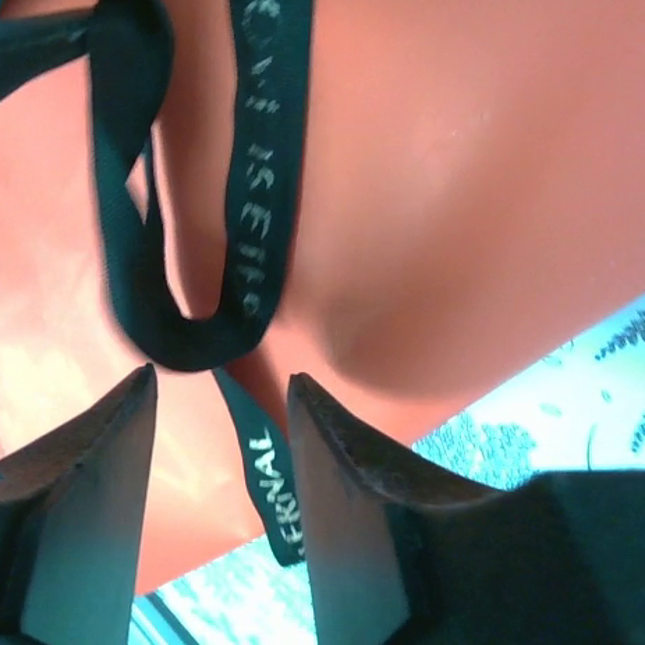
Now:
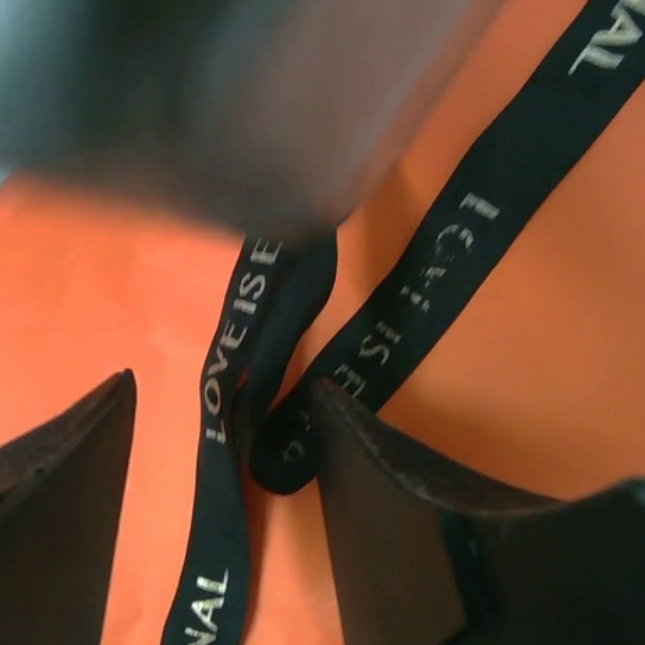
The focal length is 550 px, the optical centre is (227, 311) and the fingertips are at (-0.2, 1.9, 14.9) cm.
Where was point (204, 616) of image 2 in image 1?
[266, 469]
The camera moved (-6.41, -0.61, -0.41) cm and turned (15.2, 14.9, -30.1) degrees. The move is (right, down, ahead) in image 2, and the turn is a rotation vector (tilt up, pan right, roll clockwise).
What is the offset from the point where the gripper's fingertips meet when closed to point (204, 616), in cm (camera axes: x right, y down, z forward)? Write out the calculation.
Match in image 1: (266, 469)
Lens distortion: small
With the camera's turn undone = (266, 469) rotated by (-15.2, -14.9, 30.1) degrees = (-18, 605)
Shift in x = -18 - 204 = -222 px
Pixels from centre = -18 - 227 = -245 px
Depth = (focal length · move right - pixels from centre · move ahead) / shift = (550 · (-6.41) - (-245) · (-0.41)) / (-222) = (-3525.5 - 100.45) / (-222) = -3625.95 / (-222) = 16.3 cm
Right of the camera = (x - centre x) · depth / focal length = (204 - 227) · 16.3 / 550 = -0.7 cm
Down from the camera = (y - centre y) · depth / focal length = (616 - 311) · 16.3 / 550 = 9.0 cm
From the fingertips = (right, down, depth) - fingertips = (-0.7, 9.0, 16.3) - (-0.2, 1.9, 14.9) = (-0.5, 7.1, 1.4) cm
Between the fingers? no
